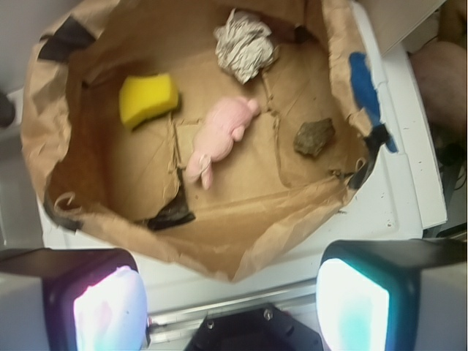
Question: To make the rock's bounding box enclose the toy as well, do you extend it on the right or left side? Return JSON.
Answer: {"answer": "left"}

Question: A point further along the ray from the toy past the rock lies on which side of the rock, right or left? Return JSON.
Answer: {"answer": "right"}

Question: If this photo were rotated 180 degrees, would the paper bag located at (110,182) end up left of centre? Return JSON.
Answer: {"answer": "no"}

